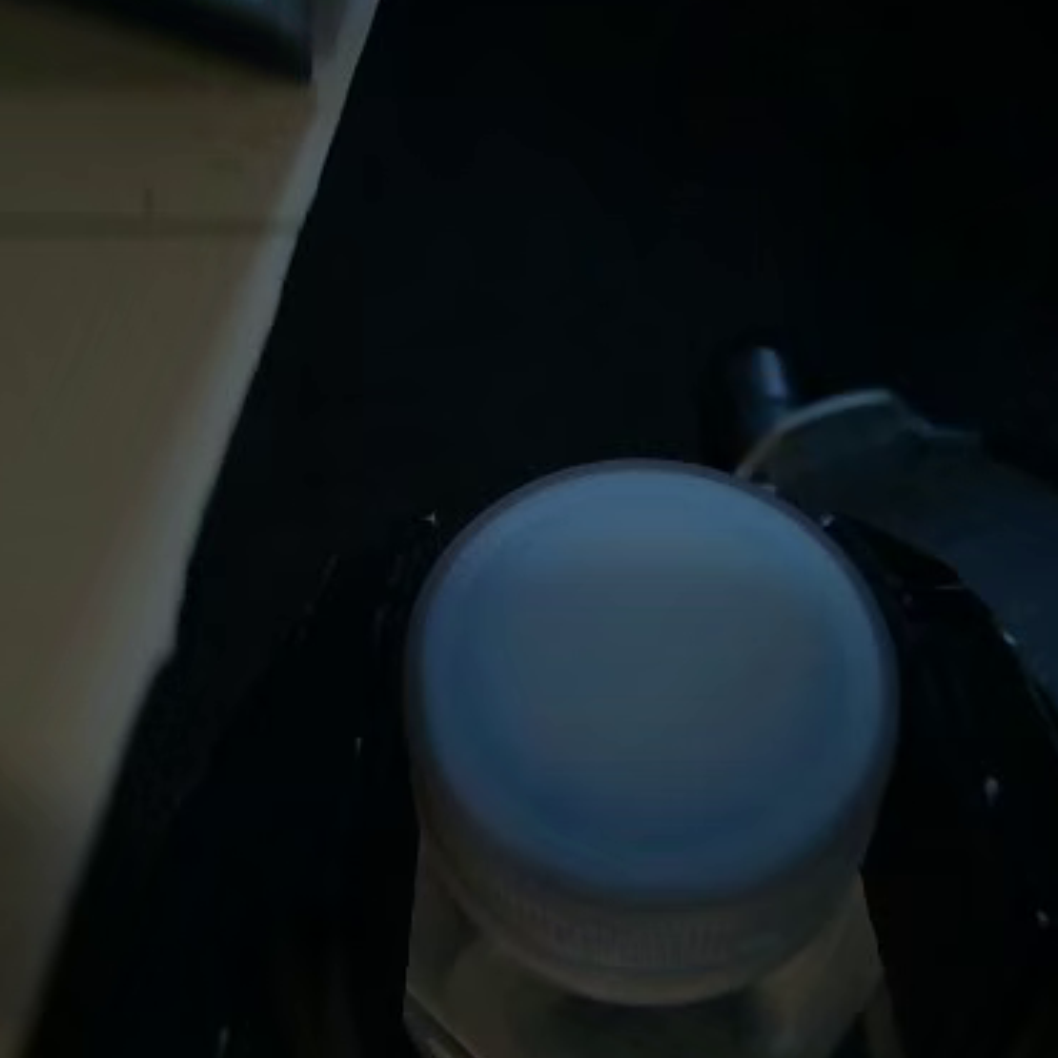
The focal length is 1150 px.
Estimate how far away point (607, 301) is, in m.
0.61
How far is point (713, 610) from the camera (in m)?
0.08
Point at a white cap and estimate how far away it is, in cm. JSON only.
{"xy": [656, 719], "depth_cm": 7.6}
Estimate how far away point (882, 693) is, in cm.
7.8
